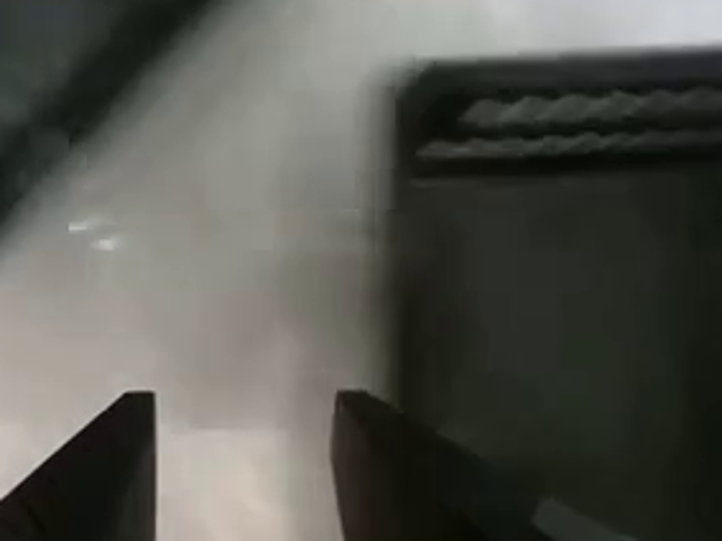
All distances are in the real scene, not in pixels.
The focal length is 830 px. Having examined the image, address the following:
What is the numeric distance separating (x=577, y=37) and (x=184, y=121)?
0.082 meters

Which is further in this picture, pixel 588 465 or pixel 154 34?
pixel 588 465

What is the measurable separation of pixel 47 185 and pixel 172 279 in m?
0.032

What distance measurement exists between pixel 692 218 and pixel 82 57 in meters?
0.127

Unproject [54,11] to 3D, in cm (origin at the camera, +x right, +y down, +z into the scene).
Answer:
(-6.0, -5.1, 15.6)

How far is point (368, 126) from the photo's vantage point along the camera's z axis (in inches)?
6.86

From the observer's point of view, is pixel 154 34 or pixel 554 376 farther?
pixel 554 376

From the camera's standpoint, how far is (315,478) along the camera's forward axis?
0.579 feet

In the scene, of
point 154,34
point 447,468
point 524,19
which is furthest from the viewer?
point 524,19

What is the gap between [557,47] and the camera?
0.595 ft

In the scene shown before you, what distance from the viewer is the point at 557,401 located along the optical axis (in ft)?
0.597

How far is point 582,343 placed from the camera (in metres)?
0.183

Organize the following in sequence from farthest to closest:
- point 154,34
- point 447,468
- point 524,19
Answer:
point 524,19
point 154,34
point 447,468

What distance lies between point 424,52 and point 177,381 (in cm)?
8.4

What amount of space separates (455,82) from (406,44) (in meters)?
0.056

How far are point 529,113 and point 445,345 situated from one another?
57 mm

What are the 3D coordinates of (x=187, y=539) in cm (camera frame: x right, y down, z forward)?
(-3.7, 5.7, 17.2)

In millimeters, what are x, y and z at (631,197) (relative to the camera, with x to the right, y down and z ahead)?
(53, -14, 183)

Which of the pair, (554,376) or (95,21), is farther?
(554,376)

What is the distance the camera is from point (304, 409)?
17.5 centimetres

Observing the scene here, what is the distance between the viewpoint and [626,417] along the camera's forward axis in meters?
0.184

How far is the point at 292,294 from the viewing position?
6.81 inches

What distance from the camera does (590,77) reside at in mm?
123
